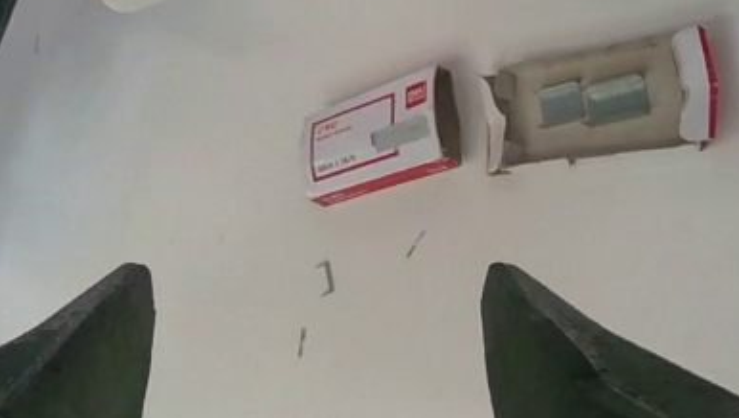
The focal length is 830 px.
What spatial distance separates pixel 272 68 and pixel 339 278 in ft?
0.36

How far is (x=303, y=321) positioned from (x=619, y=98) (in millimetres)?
159

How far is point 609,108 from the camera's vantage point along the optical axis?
10.80 inches

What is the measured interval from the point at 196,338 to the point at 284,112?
0.383 feet

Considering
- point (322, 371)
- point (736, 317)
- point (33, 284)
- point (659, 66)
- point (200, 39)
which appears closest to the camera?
point (736, 317)

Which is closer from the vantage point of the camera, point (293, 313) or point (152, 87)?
point (293, 313)

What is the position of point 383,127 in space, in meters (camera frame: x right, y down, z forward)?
(0.005, -0.031, 0.316)

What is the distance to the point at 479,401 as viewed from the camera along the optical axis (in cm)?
29.5

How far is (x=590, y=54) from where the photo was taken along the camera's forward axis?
282mm

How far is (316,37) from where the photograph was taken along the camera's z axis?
367 millimetres

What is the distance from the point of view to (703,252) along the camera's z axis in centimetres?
25.3

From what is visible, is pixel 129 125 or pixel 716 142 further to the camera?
pixel 129 125

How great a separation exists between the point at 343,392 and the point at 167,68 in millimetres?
206

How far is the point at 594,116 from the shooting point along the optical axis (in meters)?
0.28

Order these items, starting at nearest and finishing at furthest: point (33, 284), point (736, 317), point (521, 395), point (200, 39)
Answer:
point (521, 395) → point (736, 317) → point (200, 39) → point (33, 284)

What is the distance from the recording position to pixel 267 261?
0.37 meters

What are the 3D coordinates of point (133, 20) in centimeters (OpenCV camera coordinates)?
(-13.5, -10.8, 46.1)

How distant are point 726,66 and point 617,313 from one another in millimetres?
83

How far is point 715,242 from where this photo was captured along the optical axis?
251mm

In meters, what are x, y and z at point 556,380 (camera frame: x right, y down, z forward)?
(0.023, 0.021, 0.105)

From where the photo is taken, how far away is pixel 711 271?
0.25m

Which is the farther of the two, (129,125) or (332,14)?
(129,125)

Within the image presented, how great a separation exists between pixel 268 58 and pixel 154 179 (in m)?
0.10
